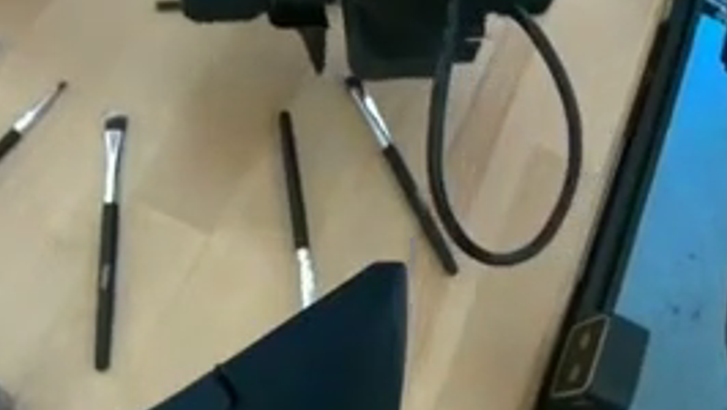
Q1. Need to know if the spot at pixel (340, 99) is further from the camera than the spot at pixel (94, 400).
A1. yep

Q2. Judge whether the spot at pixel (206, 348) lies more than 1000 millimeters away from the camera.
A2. nope

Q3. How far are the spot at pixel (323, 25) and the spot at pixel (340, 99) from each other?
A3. 82 millimeters

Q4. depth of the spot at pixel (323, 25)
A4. 443 millimeters

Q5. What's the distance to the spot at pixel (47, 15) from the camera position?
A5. 506 millimeters

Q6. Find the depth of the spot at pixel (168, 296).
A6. 464 millimeters

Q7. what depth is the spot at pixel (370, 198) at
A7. 502 millimeters

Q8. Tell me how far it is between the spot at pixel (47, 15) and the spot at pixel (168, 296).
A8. 174 millimeters

